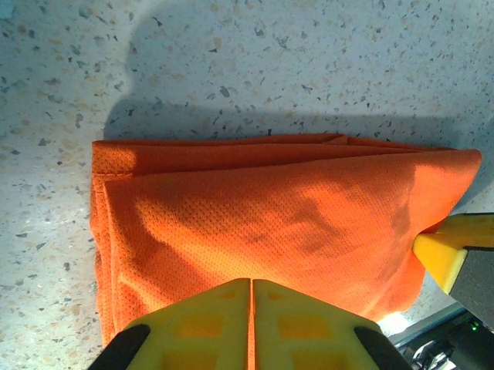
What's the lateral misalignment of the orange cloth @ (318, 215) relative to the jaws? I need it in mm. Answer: 30 right
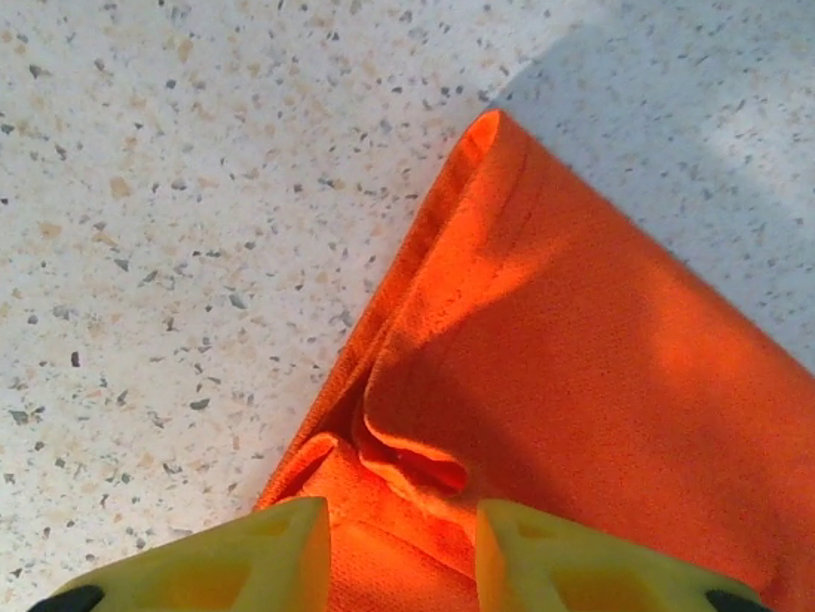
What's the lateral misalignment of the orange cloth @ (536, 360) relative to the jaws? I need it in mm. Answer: 36 right
